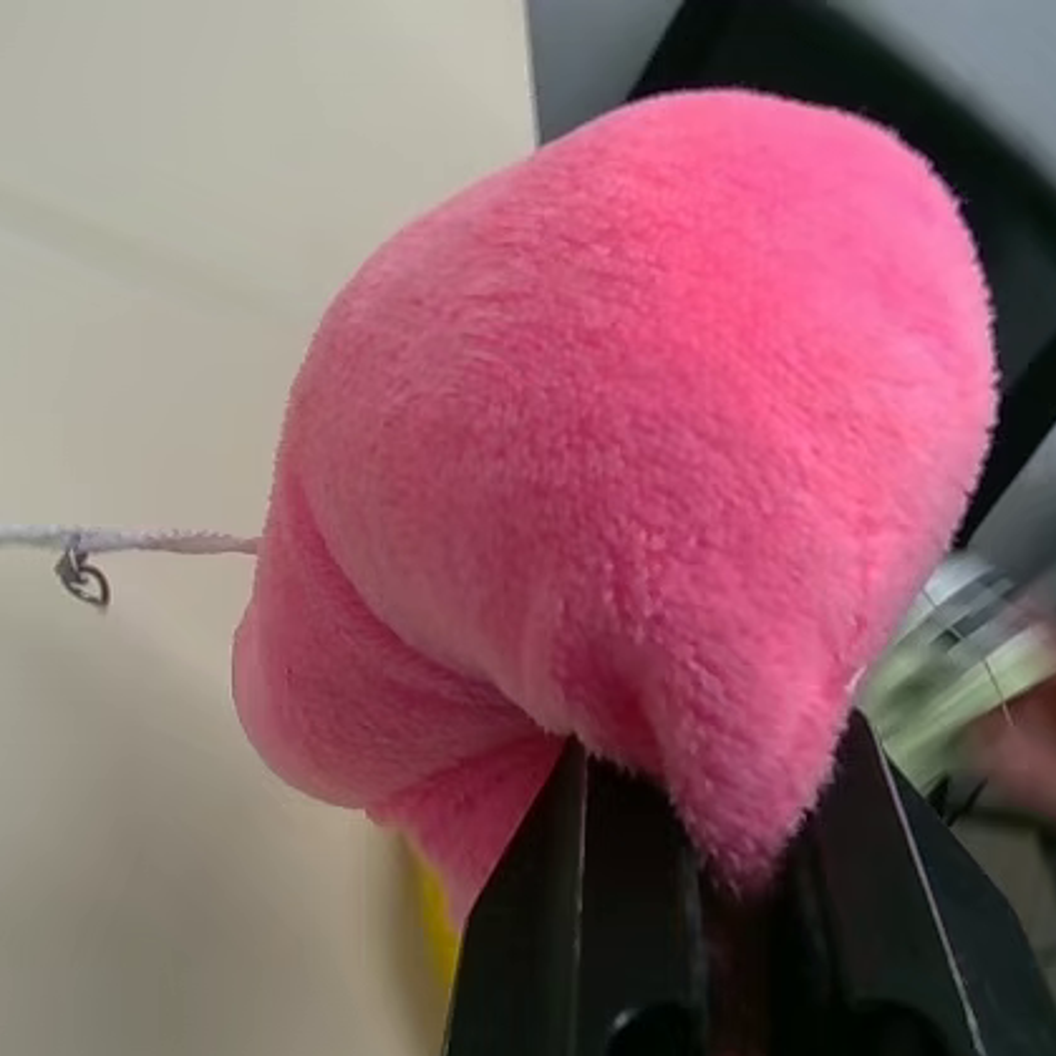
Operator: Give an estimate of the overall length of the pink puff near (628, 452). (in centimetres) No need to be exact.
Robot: 8
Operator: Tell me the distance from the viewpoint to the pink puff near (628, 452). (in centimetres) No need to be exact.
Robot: 6
